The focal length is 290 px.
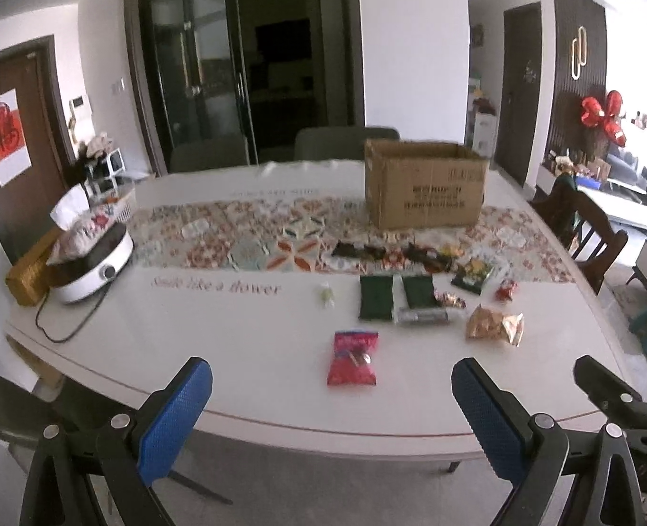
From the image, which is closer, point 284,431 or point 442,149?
point 284,431

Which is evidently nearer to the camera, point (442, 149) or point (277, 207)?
point (442, 149)

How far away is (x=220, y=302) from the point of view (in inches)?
17.67

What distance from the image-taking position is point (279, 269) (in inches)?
19.88

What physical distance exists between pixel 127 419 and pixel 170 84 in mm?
2245

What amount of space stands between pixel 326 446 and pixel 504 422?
0.248 metres

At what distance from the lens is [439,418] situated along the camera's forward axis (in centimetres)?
27.1

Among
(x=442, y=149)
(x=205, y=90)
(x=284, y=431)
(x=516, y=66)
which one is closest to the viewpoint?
(x=284, y=431)

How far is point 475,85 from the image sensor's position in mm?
3215

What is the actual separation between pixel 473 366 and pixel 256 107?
212.2cm

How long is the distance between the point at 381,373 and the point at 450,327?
124 millimetres

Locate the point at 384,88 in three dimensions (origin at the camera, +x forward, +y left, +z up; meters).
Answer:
(1.382, -0.328, 0.972)

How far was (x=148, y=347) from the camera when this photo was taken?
1.244ft

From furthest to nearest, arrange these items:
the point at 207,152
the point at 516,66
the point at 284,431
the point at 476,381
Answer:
the point at 516,66 → the point at 207,152 → the point at 284,431 → the point at 476,381

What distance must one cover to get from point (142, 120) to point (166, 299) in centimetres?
189.2

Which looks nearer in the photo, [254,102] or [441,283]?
[441,283]

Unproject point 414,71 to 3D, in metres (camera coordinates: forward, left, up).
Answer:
(1.290, -0.484, 1.058)

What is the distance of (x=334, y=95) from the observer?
5.269 feet

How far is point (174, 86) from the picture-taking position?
1575mm

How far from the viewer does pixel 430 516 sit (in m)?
0.606

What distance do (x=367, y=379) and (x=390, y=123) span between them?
61.23 inches

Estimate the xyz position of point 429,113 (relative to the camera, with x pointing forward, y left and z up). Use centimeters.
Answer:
(142.8, -59.4, 86.4)

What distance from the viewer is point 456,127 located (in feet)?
4.760
